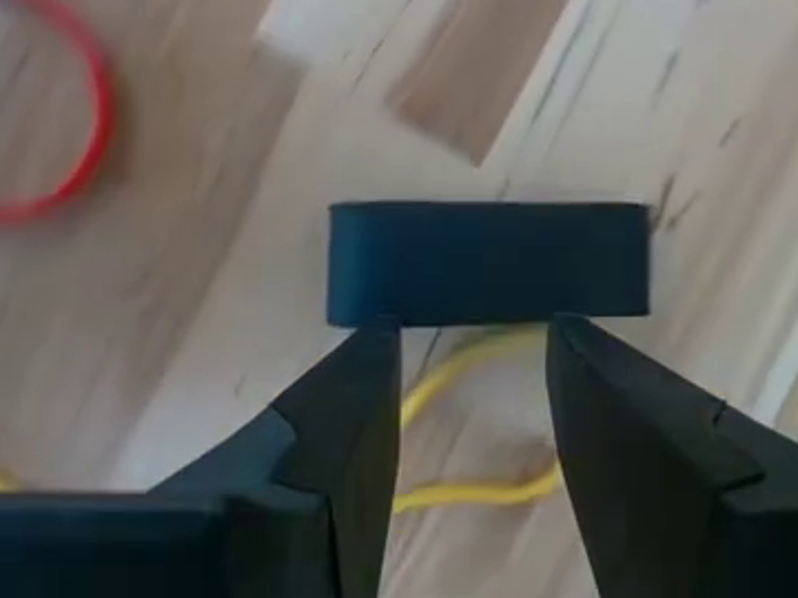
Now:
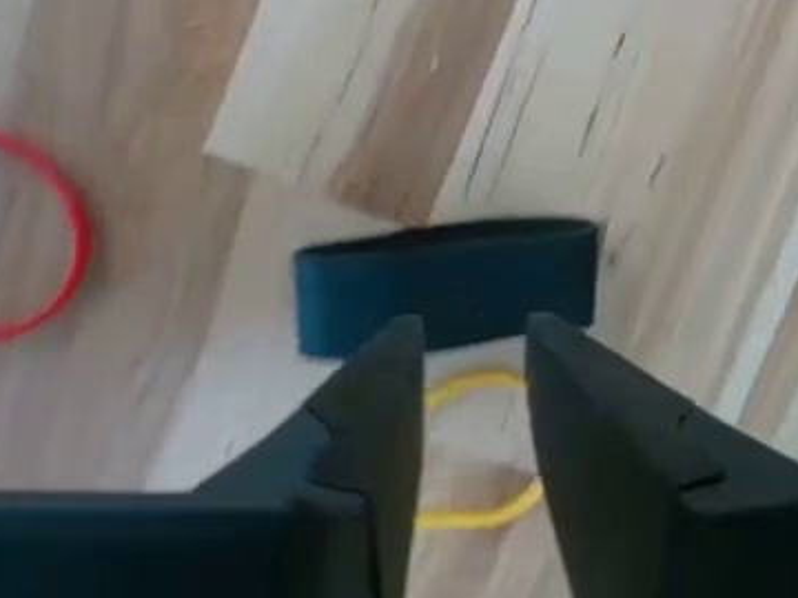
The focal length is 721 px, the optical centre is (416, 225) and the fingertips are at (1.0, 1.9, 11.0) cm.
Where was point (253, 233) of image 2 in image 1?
[299, 138]
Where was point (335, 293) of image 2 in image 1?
[371, 249]
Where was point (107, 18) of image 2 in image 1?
out of view
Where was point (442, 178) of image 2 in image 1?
[509, 105]
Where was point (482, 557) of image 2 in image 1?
[500, 537]
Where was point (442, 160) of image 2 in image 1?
[512, 85]
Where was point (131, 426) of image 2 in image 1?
[133, 346]
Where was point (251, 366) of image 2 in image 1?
[271, 304]
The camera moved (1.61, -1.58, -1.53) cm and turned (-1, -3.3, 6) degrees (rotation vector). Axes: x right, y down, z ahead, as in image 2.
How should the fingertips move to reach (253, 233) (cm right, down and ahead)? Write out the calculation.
In image 1: (299, 138)
Lens distortion: small
Without the rotation = (299, 138) rotated by (1, 3.3, -6) degrees = (332, 136)
Parallax in y = 136 - 233 = -97 px
Pixels from centre = 136 - 225 = -89 px
Depth = (focal length · move down - pixels from centre · move ahead) / parallax = (721 · (-1.58) - (-89) · (-1.53)) / (-97) = (-1139.18 - 136.17) / (-97) = -1275.35 / (-97) = 13.1 cm
Right of the camera = (x - centre x) · depth / focal length = (253 - 416) · 13.1 / 721 = -3.0 cm
Down from the camera = (y - centre y) · depth / focal length = (233 - 225) · 13.1 / 721 = 0.1 cm
Offset = (right, down, depth) - fingertips = (-3.0, 0.1, 13.1) - (1.0, 1.9, 11.0) = (-4.0, -1.8, 2.1) cm
Between the fingers? no
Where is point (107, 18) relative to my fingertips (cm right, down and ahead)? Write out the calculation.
In image 1: out of view, so can't triangulate
Estimated depth ≈ 12.1 cm
Right of the camera = (x - centre x) · depth / focal length = (107 - 416) · 12.1 / 721 = -5.2 cm
Down from the camera = (y - centre y) · depth / focal length = (18 - 225) · 12.1 / 721 = -3.5 cm
Offset = (right, down, depth) - fingertips = (-5.2, -3.5, 12.1) - (1.0, 1.9, 11.0) = (-6.2, -5.4, 1.1) cm
Between the fingers? no
